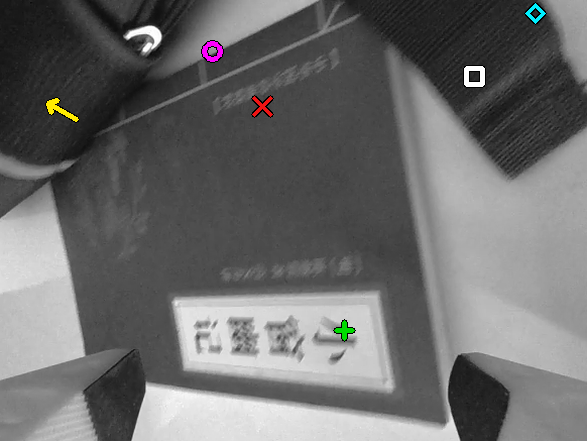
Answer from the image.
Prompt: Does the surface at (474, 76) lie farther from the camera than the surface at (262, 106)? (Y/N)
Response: N

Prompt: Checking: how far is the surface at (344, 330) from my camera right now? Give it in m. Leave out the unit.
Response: 0.123

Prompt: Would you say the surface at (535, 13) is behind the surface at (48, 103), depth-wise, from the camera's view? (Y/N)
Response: N

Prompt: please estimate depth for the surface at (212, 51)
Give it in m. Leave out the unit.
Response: 0.146

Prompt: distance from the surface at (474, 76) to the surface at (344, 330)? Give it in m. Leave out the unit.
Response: 0.079

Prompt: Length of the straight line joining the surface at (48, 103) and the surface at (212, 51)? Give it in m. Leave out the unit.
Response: 0.064

